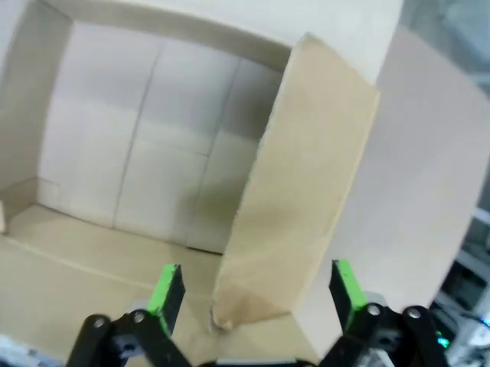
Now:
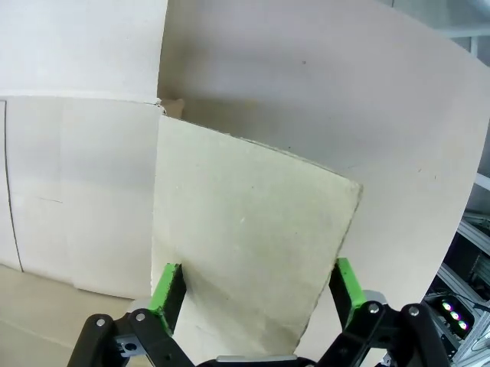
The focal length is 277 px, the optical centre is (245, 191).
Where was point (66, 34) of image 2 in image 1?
[337, 17]
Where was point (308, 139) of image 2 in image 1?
[399, 136]
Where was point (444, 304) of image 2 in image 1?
hidden
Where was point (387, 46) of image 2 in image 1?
[444, 83]
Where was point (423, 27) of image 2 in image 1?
[463, 74]
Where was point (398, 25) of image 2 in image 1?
[451, 71]
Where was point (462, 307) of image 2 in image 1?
[441, 326]
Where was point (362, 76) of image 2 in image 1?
[430, 100]
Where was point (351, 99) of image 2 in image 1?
[423, 114]
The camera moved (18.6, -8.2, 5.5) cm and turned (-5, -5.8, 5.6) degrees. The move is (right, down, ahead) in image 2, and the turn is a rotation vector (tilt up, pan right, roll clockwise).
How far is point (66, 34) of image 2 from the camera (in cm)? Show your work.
Match in image 1: (337, 17)
Lens distortion: too large to triangulate
Depth ≈ 11.9 cm
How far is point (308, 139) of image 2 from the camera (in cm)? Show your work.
Match in image 1: (399, 136)
Lens distortion: too large to triangulate
Depth ≈ 27.0 cm
